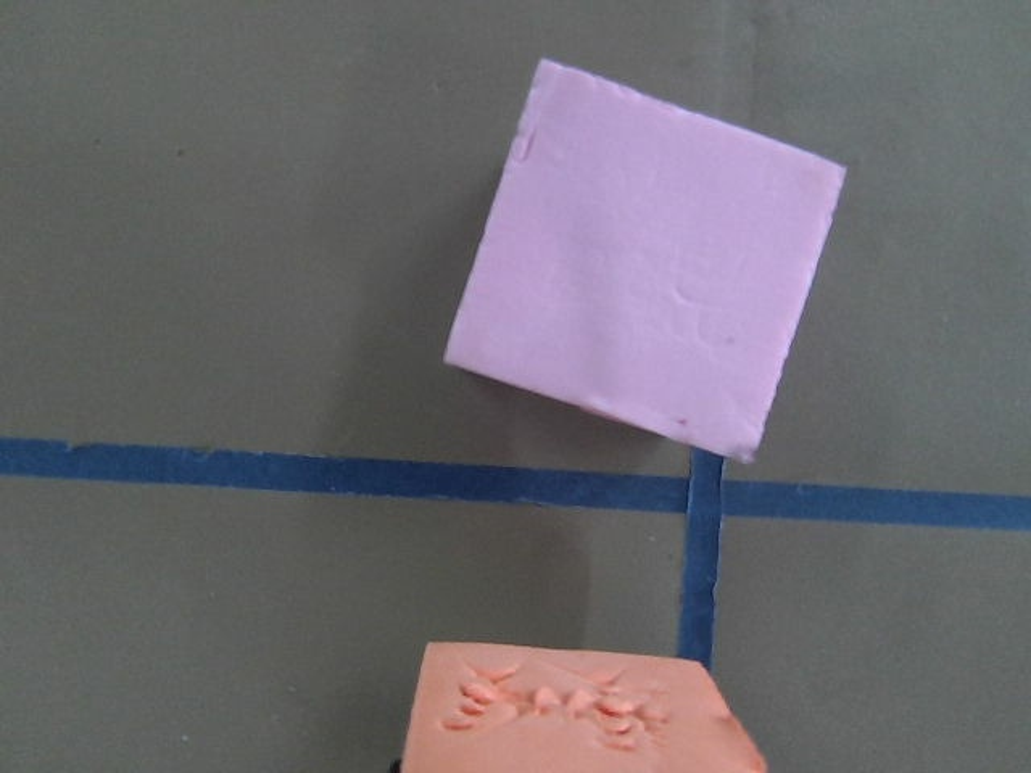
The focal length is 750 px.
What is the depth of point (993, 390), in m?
0.207
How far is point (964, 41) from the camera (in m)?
0.204
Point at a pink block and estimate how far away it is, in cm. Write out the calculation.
Location: (656, 232)
Endpoints: (492, 210), (799, 312)
Size in the image = √((799 − 492)² + (312 − 210)²) = 324 px
Physical size ≈ 6.1 cm
Distance = focal length × physical size / size in the image = 750 × 6.1 / 324 = 14.1 cm
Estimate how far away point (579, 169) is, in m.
0.139
